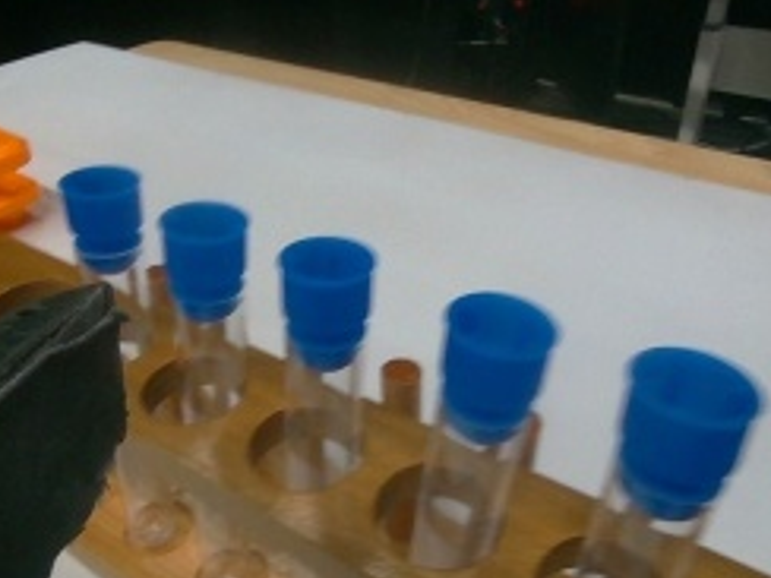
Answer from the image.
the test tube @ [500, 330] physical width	1.3 cm
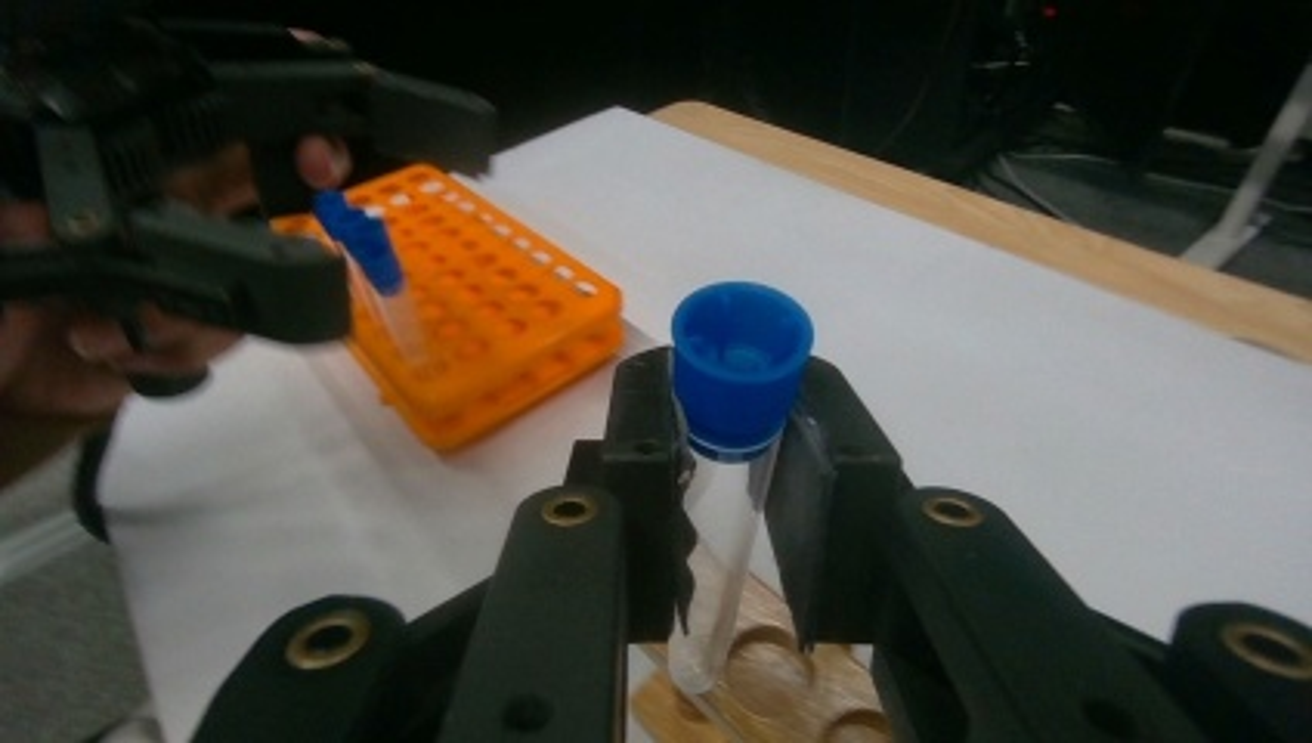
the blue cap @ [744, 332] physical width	1.3 cm
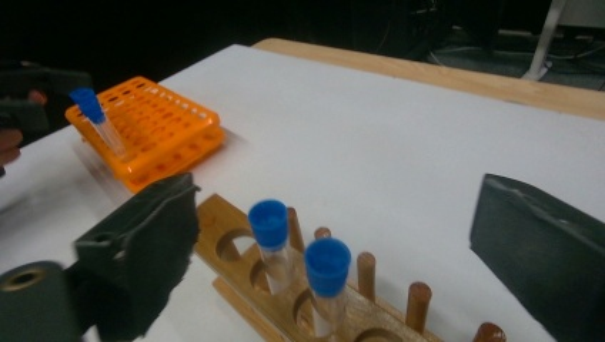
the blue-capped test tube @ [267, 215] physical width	1.3 cm
